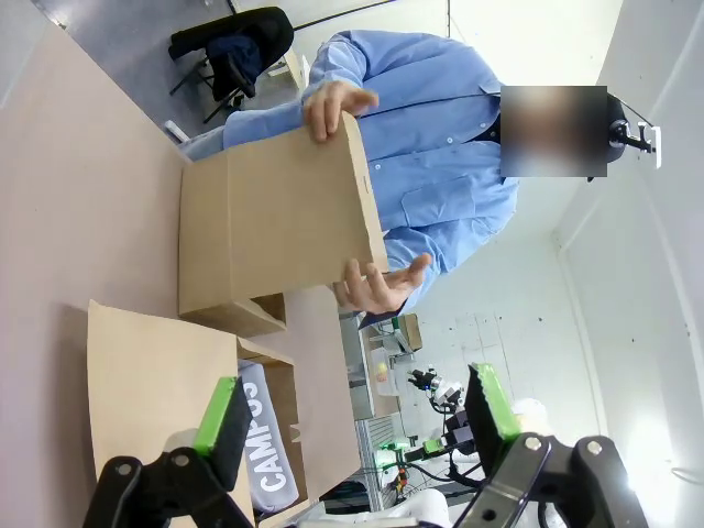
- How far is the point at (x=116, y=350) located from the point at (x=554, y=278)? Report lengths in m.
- ~4.29 m
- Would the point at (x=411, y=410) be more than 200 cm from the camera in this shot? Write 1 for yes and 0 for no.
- 1
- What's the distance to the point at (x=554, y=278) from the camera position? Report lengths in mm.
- ~3886 mm
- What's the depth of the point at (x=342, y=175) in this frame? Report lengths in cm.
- ~49 cm
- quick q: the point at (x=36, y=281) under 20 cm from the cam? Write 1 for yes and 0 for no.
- 0
